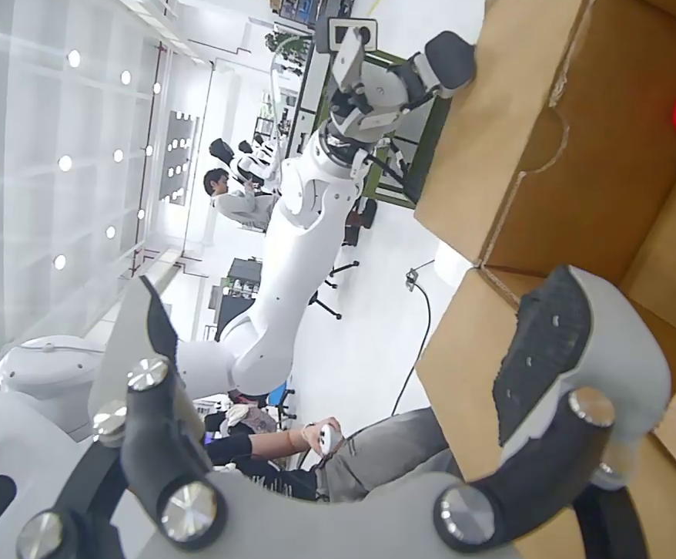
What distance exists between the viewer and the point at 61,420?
45.1 cm

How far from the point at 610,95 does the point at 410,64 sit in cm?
18.2

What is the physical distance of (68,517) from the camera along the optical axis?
0.070 meters

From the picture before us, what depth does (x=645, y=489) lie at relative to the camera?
5.96 inches

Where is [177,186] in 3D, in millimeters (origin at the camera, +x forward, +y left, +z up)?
(6379, 2853, 1619)

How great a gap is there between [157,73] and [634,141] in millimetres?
7469

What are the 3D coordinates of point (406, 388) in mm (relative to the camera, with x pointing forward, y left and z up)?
(2020, -358, -590)

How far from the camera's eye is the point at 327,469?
1065 millimetres

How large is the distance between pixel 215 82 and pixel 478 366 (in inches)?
276.42

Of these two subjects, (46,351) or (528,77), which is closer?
(528,77)

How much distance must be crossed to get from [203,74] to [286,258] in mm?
6856

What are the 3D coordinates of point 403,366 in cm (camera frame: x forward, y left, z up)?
(212.0, -35.7, -49.6)

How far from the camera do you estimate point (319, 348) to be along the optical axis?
13.029 feet

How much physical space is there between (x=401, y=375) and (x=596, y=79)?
1.977m

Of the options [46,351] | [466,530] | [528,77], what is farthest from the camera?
[46,351]

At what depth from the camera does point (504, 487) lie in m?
0.062

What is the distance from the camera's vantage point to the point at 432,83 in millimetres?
342

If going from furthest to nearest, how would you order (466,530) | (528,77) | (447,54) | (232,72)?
(232,72)
(447,54)
(528,77)
(466,530)

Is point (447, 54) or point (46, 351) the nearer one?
point (447, 54)

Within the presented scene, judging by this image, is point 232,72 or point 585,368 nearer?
point 585,368

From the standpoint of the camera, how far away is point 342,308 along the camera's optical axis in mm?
3524

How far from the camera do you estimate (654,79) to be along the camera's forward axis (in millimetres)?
259

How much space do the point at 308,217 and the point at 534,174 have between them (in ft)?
0.883
